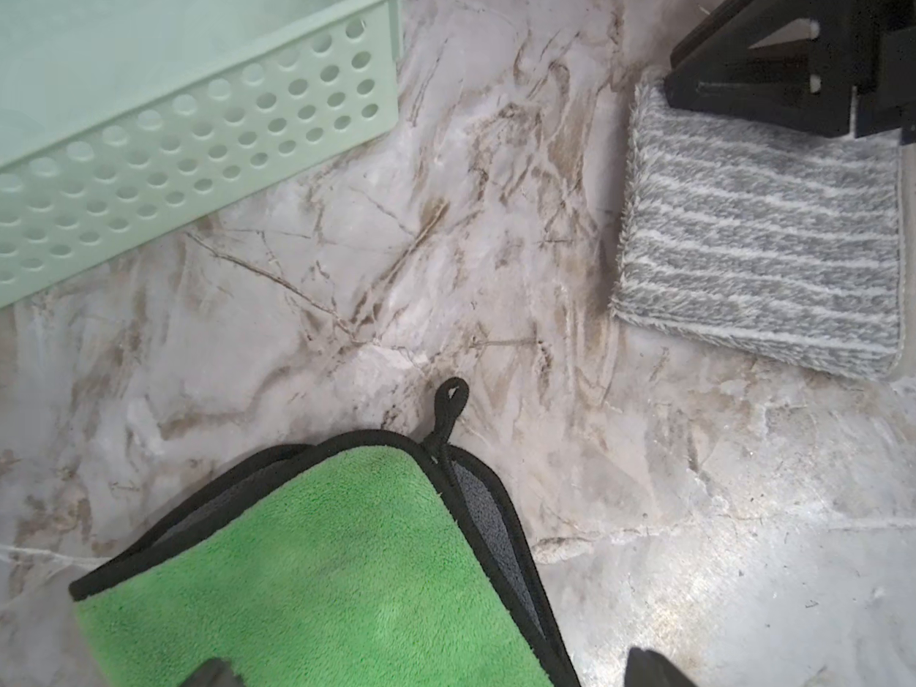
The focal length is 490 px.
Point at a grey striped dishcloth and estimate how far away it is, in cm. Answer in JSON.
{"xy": [761, 247], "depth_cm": 23.7}
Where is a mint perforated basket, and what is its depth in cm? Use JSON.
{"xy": [6, 107], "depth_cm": 26.5}
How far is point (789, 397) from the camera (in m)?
0.24
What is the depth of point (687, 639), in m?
0.22
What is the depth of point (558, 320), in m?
0.24
